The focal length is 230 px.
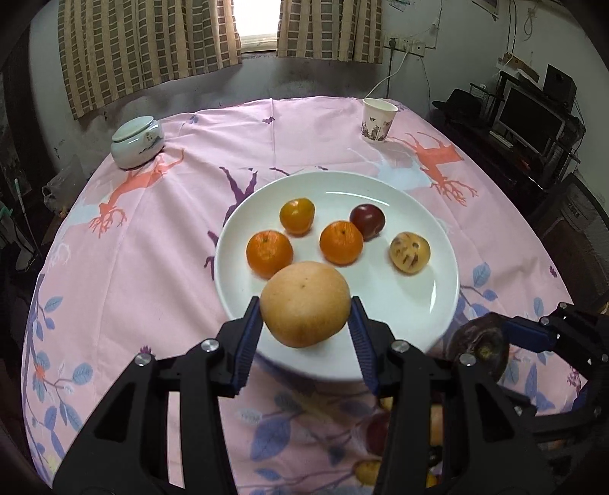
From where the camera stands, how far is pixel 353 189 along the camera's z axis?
0.309 m

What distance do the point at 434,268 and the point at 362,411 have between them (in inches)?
6.77

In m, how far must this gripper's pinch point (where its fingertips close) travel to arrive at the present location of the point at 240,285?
0.110

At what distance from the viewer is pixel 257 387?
17.2 cm

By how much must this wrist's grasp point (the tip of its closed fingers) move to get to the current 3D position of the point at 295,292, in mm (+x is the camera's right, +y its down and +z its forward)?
(-4, -12, -29)

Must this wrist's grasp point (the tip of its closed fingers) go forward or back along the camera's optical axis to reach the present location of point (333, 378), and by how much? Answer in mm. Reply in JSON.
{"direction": "forward", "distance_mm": 22}

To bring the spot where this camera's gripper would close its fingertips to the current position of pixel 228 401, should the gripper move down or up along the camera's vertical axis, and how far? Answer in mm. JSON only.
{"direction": "down", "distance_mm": 105}

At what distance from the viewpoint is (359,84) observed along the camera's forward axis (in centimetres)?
95.5

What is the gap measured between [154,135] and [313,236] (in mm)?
418

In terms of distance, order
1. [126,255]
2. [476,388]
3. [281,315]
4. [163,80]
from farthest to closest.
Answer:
[163,80] → [126,255] → [281,315] → [476,388]

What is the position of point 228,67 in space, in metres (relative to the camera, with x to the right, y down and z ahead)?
(-0.341, -0.786, 0.800)

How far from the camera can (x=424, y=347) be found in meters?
0.164

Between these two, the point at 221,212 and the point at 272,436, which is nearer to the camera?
the point at 272,436

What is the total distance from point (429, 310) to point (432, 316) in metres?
0.012

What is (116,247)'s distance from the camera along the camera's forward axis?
259mm

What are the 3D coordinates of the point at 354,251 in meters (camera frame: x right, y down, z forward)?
(0.051, 0.010, 0.234)

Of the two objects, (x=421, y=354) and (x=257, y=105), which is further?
(x=257, y=105)

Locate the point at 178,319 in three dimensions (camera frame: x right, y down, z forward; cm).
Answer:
(-13.0, 8.0, 20.8)

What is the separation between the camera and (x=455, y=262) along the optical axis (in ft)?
0.717

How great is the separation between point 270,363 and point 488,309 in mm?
258

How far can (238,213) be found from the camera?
0.257 meters

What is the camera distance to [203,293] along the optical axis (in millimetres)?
226

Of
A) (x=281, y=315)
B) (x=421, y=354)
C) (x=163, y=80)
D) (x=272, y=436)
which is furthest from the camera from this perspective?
(x=163, y=80)

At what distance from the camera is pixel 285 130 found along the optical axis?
45.9cm

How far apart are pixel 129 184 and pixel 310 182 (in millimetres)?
359

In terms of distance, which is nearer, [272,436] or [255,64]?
[272,436]

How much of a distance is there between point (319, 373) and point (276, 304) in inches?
3.69
